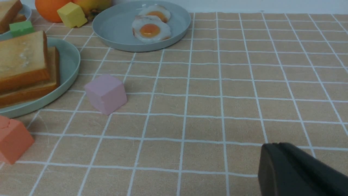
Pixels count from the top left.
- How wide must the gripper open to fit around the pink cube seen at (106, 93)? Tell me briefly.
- Probably around 5.1 cm.
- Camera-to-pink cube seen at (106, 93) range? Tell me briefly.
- 30.1 cm, roughly.
